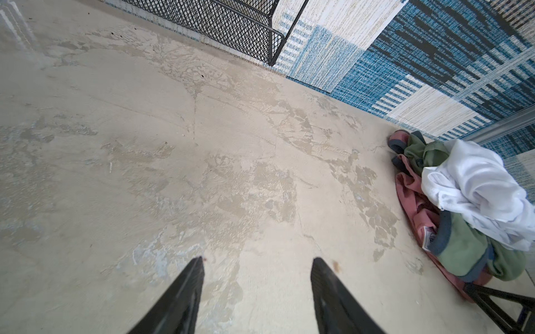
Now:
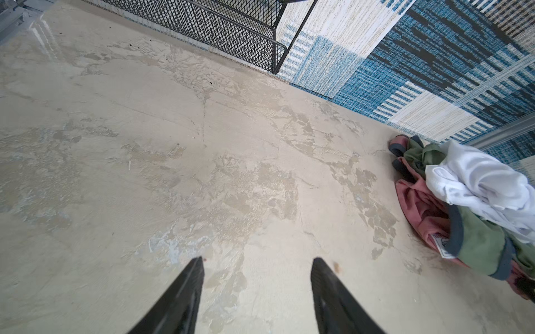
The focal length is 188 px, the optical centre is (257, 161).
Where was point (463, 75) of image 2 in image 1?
[464, 69]
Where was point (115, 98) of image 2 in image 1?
[94, 93]
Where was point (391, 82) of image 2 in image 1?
[391, 75]
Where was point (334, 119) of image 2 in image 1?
[333, 114]
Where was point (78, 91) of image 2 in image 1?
[51, 84]
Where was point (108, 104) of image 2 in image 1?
[86, 98]
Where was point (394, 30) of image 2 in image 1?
[397, 20]
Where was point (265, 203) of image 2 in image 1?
[262, 205]
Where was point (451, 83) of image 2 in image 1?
[452, 76]
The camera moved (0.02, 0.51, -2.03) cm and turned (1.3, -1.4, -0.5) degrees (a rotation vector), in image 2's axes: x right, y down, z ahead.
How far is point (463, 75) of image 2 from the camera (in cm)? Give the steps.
Same point in image 1: (464, 69)
Lens distortion: small, but non-square pixels can throw off triangulation
Estimated depth ~ 45.7 cm
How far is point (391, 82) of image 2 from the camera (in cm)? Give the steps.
Same point in image 1: (391, 75)
Lens distortion: small
Without the rotation = (391, 75) rotated by (-1.3, 1.4, 0.5) degrees = (397, 80)
Shift in x = 397 - 391 = 6 px, too small to triangulate
Estimated depth ~ 47.1 cm
